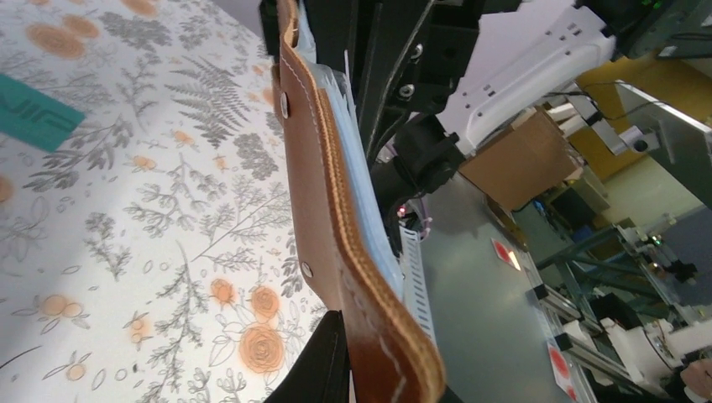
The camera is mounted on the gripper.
(1) need distance the spot at pixel (431, 70) to the spot at pixel (404, 212)
1: 33.3 in 2: 16.3 in 3: 8.0 in
Solution: 2
(2) What depth would a depth sensor at the camera report for the spot at pixel (624, 217)?
1: 126.5 in 2: 326.6 in 3: 78.8 in 4: 203.3 in
Solution: 4
(3) Depth reading at the spot at pixel (683, 274)?
1: 247.8 in 2: 58.6 in 3: 120.5 in
Solution: 3
(4) Camera distance of the spot at pixel (431, 70)?
1: 16.0 in 2: 10.6 in 3: 7.0 in 4: 24.0 in
Solution: 3
(5) If I'm looking through this camera, how far away is the spot at pixel (676, 295)?
1: 114.6 in 2: 53.9 in
Solution: 1
(6) What's the distance between the spot at pixel (624, 217) and the spot at pixel (307, 290)?
1: 474.8 in 2: 124.6 in 3: 243.2 in
Solution: 3
(7) How distant is the spot at pixel (361, 206) from the spot at pixel (676, 295)?
1: 97.5 in 2: 154.0 in
Solution: 2
(8) Can you tell how far the spot at pixel (361, 206) is from the camera?
1: 1.7 in 2: 5.1 in 3: 2.9 in
Solution: 3
